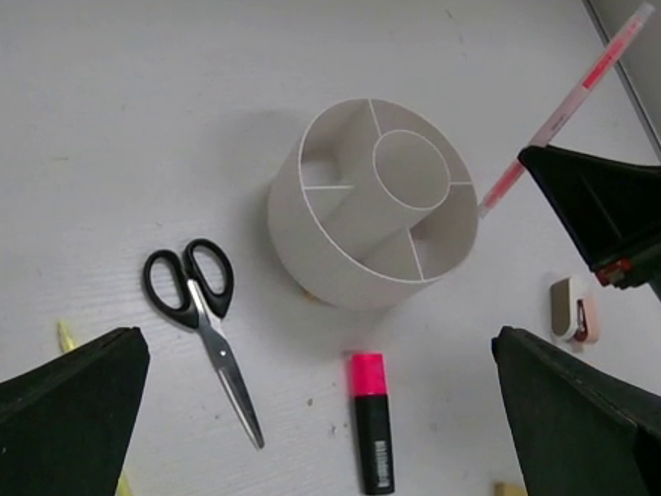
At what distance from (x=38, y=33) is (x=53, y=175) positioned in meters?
0.121

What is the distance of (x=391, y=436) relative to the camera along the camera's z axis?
43.7cm

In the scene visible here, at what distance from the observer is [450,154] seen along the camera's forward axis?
0.459 meters

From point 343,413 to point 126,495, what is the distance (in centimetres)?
16.2

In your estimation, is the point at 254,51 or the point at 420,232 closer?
the point at 420,232

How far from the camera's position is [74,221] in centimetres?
41.2

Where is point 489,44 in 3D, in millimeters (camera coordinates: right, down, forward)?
(186, -238, 688)

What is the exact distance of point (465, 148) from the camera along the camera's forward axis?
1.983ft

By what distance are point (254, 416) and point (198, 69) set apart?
0.292 m

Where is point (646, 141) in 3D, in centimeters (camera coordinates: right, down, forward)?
(41.1, -13.9, 75.4)

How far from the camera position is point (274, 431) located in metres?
0.412

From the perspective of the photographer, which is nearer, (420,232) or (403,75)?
(420,232)

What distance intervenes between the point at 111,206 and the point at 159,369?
124 millimetres

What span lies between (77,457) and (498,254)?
0.505m

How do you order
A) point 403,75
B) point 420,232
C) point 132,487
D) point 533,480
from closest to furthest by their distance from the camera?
point 533,480 < point 132,487 < point 420,232 < point 403,75

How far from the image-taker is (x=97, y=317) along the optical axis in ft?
1.291

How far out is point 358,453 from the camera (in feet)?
1.413

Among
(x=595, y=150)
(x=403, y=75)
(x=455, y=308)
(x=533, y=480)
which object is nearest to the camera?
(x=533, y=480)

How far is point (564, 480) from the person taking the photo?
0.104 meters

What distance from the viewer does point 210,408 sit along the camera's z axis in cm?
40.0

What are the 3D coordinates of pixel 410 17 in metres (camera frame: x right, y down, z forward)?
(0.087, -0.251, 0.646)

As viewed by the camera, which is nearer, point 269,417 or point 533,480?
point 533,480

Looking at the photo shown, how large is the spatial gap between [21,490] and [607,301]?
620 mm
